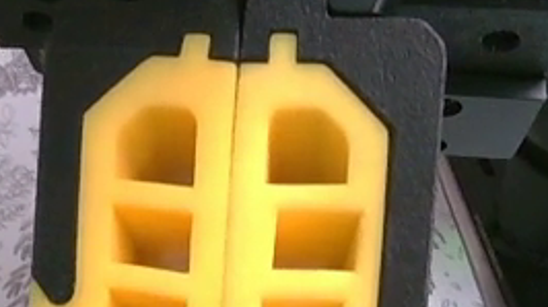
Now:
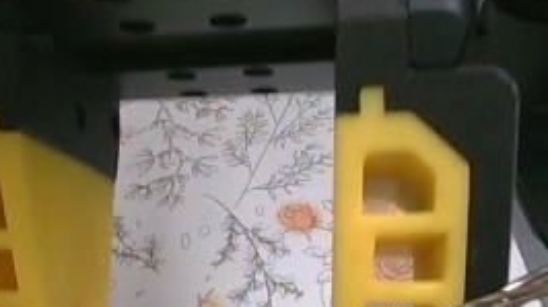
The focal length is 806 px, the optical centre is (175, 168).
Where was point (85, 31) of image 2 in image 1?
moved
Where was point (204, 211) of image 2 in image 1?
out of view
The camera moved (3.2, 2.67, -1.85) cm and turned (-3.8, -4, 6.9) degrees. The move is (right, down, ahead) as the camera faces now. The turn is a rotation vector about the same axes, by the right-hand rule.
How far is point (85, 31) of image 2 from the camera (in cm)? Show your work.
Same point in image 1: it moved, so can't triangulate
Depth ≈ 14.3 cm
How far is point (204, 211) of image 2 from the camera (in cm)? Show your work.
Same point in image 1: out of view, so can't triangulate
Depth ≈ 42.5 cm
